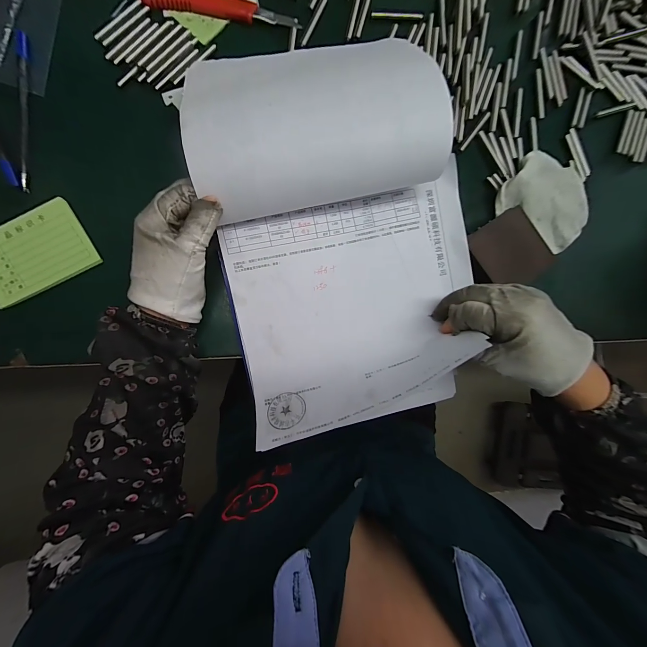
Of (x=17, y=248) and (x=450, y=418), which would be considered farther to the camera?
(x=450, y=418)

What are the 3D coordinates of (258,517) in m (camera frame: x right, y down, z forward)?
(-0.049, 0.147, 0.220)

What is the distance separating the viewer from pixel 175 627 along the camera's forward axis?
16.8 cm

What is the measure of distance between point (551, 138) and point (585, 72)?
9.1cm

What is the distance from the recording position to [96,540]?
20.7cm

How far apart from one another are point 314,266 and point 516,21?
0.389 meters

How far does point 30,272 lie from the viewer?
0.910ft

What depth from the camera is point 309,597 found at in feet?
0.521

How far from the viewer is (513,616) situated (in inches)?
5.82

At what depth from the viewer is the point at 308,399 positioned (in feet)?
0.886

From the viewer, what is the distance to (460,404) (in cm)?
123.1

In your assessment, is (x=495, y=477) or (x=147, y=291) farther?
(x=495, y=477)

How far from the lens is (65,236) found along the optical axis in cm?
27.6

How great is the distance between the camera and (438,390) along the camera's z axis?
0.323 m

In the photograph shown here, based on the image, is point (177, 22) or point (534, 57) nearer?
point (177, 22)

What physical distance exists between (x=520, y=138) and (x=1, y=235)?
21.66 inches

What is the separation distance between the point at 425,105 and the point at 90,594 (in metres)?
0.409

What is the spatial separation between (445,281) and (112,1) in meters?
0.432

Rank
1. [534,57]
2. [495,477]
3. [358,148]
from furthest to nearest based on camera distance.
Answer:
[495,477] → [534,57] → [358,148]

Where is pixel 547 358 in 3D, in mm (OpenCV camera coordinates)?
(169, 26, 219)

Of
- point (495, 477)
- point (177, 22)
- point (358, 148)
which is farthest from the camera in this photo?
point (495, 477)

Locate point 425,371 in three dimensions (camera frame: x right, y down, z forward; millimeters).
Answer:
(84, 40, 241)

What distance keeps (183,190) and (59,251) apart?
6.05 inches
